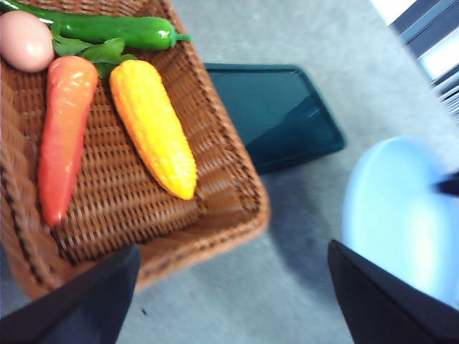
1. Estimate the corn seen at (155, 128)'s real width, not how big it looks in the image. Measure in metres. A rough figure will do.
0.05 metres
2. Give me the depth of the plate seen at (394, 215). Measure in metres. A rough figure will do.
0.34 metres
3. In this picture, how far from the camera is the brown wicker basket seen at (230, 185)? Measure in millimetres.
310 millimetres
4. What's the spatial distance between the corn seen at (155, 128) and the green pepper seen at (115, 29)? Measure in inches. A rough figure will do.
5 inches
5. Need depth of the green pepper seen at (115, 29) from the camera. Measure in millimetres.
315 millimetres
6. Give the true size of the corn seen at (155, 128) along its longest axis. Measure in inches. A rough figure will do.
5 inches
